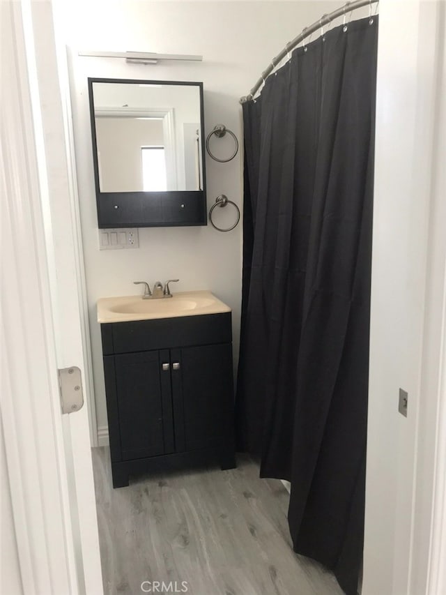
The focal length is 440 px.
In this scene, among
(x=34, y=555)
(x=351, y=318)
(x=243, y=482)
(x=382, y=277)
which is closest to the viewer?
(x=34, y=555)

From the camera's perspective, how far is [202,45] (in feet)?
7.57

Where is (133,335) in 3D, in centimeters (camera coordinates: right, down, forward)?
(-41, 18, 202)

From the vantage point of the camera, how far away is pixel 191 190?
92.8 inches

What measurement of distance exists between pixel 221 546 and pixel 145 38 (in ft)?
7.89

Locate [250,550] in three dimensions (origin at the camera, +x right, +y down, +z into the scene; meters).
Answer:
(0.11, 0.99, 1.71)

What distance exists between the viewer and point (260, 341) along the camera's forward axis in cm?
212

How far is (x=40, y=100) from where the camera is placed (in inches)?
25.4

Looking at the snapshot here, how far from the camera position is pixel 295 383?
6.11 ft

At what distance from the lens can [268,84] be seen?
1.92 m

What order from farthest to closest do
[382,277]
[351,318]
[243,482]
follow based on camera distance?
1. [243,482]
2. [351,318]
3. [382,277]

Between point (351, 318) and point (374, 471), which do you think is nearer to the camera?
point (374, 471)

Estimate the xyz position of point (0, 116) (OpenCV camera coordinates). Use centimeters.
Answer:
(-28, -23, 55)

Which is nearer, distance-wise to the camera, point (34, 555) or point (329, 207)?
point (34, 555)

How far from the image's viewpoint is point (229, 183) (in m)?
2.49

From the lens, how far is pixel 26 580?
66 centimetres

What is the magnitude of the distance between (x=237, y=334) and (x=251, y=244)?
1.90 feet

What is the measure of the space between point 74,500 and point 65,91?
6.35ft

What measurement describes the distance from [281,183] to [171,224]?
0.75 m

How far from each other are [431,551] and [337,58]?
1.31m

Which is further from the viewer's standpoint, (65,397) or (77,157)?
(77,157)

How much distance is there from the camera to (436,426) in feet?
2.44

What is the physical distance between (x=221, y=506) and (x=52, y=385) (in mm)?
1586
